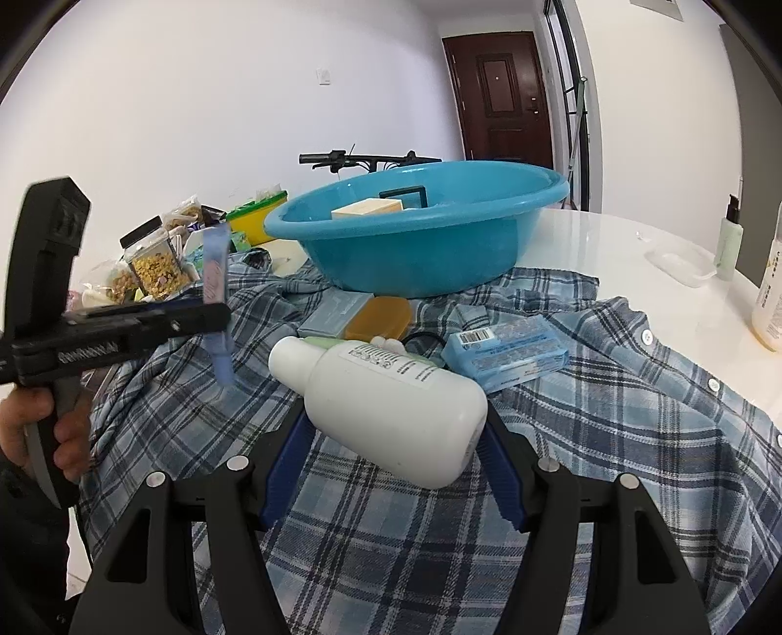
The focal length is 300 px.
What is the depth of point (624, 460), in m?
0.117
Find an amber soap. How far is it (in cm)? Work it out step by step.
Position in the image: (381, 318)
Opposite edges: (352, 319), (411, 319)
Apparent size = 411 - 352 = 59 px
Real size ~ 4.8 cm
Depth = focal length * real size / apparent size = 300 * 4.8 / 59 = 24.4 cm
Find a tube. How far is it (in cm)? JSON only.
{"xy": [215, 273], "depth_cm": 17.3}
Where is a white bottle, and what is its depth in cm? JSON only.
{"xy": [385, 396], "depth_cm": 8.9}
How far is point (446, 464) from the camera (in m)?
0.080
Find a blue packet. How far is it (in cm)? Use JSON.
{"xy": [508, 349], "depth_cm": 17.8}
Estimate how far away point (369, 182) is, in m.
0.443
